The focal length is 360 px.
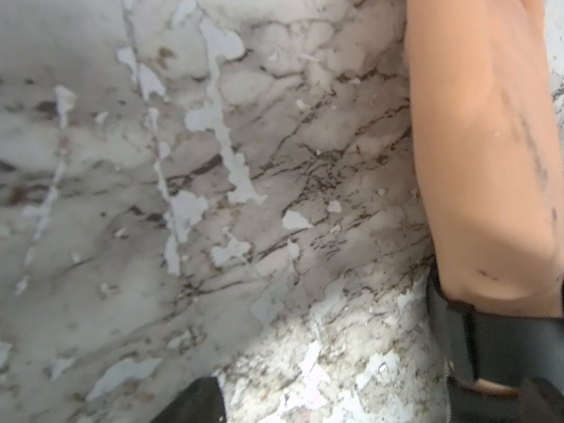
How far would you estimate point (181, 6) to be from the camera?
8.9 centimetres

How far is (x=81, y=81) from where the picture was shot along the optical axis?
0.279ft

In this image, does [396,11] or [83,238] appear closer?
[83,238]

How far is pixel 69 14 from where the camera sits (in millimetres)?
82

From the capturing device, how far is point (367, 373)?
13.1cm

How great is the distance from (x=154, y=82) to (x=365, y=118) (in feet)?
0.198

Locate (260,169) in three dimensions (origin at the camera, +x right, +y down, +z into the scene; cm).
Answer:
(-0.5, -1.1, 10.3)

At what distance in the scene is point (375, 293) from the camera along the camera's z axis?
0.127 m

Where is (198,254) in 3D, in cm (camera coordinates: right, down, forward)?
(-2.0, 1.0, 10.0)

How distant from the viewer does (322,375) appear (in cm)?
12.3

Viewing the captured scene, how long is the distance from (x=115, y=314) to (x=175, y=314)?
0.042 ft

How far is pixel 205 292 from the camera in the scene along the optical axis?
4.05 inches

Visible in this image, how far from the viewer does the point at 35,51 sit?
82 millimetres

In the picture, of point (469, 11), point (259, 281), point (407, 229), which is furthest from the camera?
point (407, 229)

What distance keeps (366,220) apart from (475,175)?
40mm

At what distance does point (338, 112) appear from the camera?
10.9 centimetres

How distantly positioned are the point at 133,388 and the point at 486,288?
10.2 cm

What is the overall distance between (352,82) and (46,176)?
0.258 feet

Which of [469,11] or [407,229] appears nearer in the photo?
[469,11]

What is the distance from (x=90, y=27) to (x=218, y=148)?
0.034 m

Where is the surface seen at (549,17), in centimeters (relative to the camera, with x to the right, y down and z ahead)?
(13.0, -8.9, 14.5)

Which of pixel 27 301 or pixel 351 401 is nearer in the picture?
pixel 27 301

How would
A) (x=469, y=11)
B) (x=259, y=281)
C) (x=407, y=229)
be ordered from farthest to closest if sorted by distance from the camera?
(x=407, y=229) → (x=259, y=281) → (x=469, y=11)
